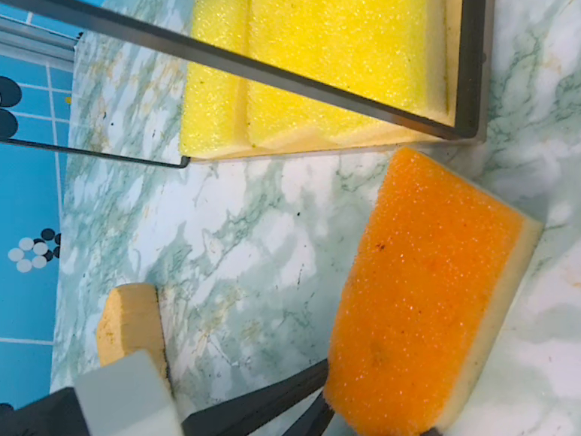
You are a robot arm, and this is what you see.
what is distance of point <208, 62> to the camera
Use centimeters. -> 14.2 centimeters
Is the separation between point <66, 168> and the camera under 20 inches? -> no
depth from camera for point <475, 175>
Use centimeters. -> 20.5 centimeters
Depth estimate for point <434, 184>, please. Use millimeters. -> 193 millimeters
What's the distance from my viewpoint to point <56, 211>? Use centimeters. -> 87.1 centimeters
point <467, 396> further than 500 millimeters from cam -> no
